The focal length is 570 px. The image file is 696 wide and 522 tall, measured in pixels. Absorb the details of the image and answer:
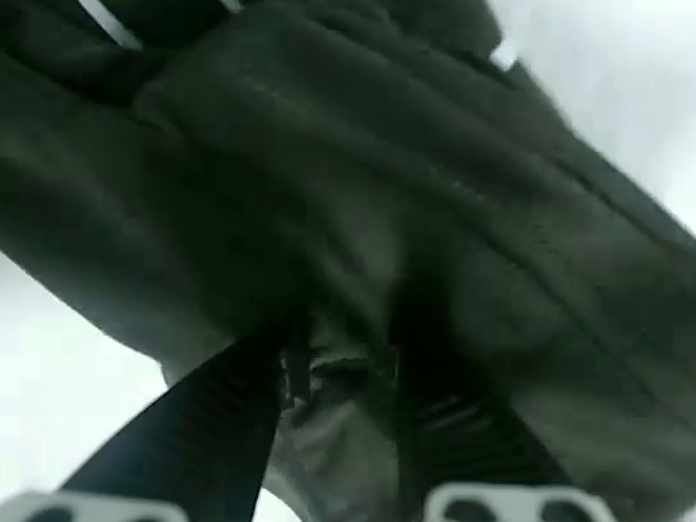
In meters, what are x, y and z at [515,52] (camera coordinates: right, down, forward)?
(0.033, -0.041, 0.114)

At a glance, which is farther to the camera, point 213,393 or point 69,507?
point 213,393

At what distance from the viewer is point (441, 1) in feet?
0.361

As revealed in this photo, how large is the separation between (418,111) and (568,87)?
31mm

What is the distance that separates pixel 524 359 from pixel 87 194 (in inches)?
4.10

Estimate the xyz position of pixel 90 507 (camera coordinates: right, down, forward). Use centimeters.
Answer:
(-3.3, 3.1, 7.3)

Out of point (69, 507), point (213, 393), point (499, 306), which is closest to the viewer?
point (69, 507)

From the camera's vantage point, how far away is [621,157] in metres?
0.123

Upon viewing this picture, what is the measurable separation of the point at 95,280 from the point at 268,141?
5.2 cm

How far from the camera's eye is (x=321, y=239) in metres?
0.127

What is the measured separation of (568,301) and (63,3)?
12.1 cm

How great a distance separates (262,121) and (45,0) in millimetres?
47

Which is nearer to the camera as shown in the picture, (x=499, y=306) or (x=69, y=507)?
(x=69, y=507)

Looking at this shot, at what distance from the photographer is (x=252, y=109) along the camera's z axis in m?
0.115

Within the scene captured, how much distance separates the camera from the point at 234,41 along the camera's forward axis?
0.111 m

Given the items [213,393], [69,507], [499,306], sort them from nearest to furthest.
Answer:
[69,507]
[213,393]
[499,306]

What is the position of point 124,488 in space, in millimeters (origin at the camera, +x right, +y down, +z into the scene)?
(-31, 32, 81)

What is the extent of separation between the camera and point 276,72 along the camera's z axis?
11.3cm

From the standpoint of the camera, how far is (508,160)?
0.387ft

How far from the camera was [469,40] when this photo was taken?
11.3 cm

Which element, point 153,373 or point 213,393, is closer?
point 213,393

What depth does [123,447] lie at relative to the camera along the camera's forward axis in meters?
0.089
